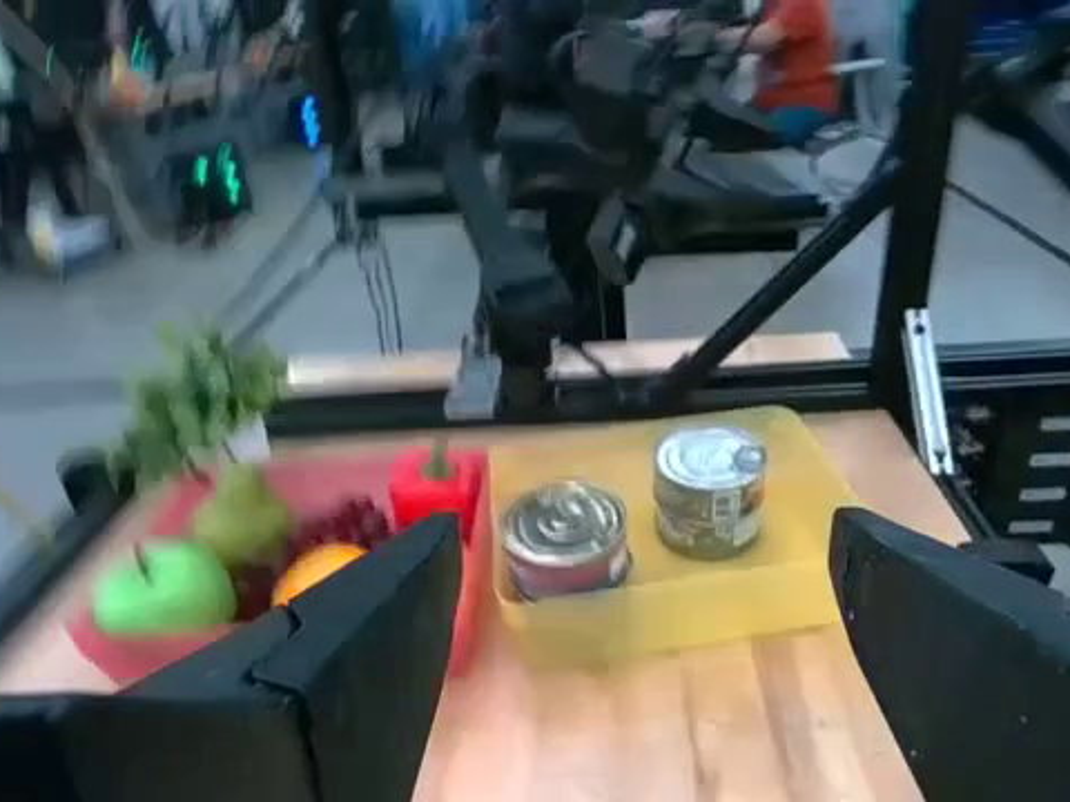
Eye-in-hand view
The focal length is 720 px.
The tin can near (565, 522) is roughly 8 centimetres across.
